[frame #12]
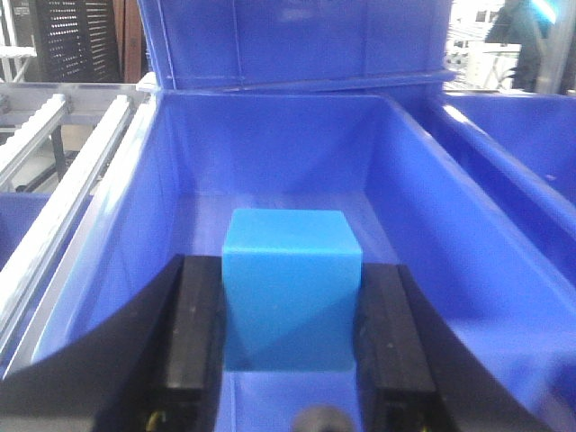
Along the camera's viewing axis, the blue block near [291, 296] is 111 millimeters out.
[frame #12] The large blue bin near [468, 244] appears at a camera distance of 428 millimeters.
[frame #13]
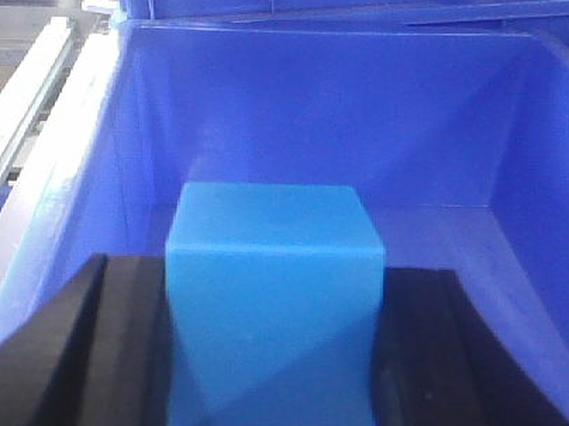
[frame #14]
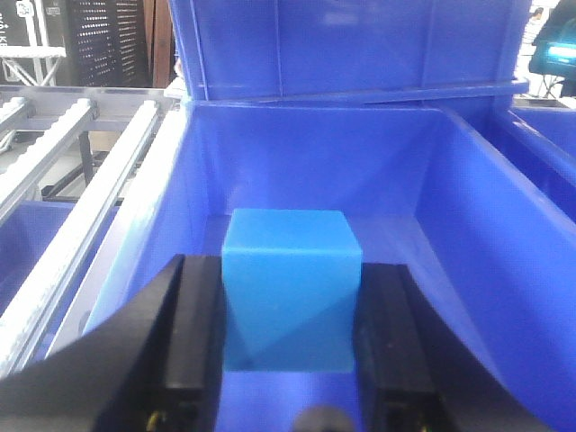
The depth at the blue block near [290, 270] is 111 millimeters.
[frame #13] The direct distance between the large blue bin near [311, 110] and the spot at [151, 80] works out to 135 millimeters.
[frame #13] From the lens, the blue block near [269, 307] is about 113 millimeters away.
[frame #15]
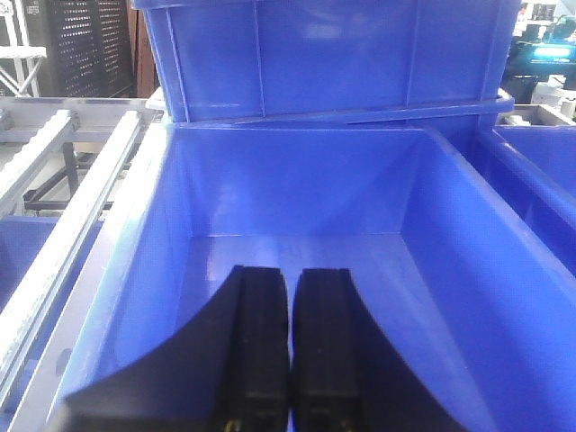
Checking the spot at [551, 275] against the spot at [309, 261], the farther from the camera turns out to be the spot at [309, 261].
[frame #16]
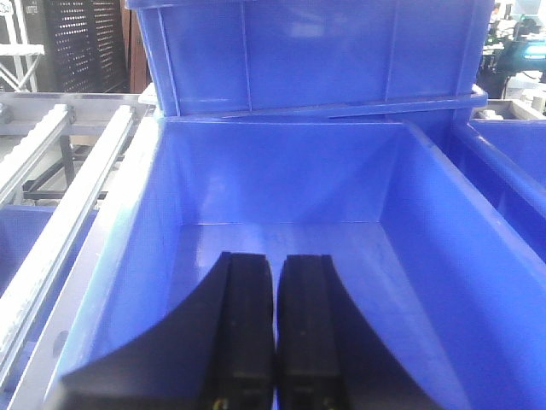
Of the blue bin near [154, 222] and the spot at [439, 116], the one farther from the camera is the spot at [439, 116].
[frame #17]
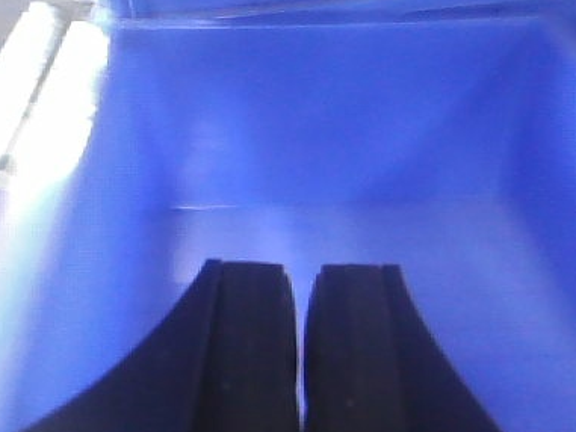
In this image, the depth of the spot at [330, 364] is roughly 93 millimeters.
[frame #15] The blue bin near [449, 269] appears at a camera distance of 507 millimeters.
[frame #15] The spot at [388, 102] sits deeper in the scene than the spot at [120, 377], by 514 millimeters.
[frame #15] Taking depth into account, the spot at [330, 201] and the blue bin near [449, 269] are 181 millimeters apart.
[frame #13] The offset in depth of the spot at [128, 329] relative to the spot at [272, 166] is -507 millimeters.
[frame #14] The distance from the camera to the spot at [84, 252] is 603 millimeters.
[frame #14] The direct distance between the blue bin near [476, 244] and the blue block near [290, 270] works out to 430 millimeters.
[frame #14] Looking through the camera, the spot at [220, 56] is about 565 millimeters away.
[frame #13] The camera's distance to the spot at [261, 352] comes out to 116 millimeters.
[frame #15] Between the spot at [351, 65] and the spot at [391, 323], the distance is 314 millimeters.
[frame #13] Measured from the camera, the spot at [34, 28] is 985 millimeters away.
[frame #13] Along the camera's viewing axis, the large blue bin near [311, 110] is 579 millimeters out.
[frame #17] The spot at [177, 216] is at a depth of 627 millimeters.
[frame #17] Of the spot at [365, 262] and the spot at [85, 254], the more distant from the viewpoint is the spot at [365, 262].
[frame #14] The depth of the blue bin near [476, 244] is 486 millimeters.
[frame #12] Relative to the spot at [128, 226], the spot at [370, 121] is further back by 285 millimeters.
